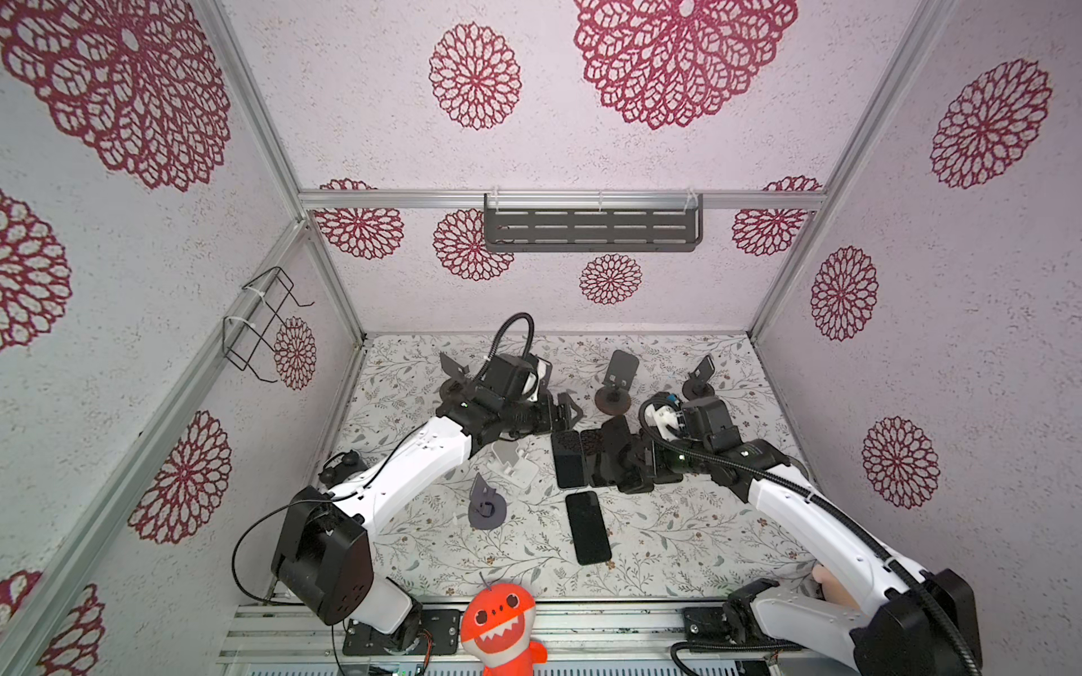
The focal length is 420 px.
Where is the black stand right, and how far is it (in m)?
(706, 367), 1.035 m
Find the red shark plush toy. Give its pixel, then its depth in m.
(498, 615), 0.695 m
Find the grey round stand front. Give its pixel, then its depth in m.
(487, 508), 0.849 m
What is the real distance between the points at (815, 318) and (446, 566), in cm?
103.0
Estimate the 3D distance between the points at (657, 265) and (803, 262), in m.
0.358
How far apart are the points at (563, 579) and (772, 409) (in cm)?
69.3
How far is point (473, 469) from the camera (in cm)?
96.9
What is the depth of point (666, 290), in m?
1.184
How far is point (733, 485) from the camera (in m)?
0.589
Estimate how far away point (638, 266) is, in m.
1.119
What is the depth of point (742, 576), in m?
0.822
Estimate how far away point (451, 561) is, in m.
0.837
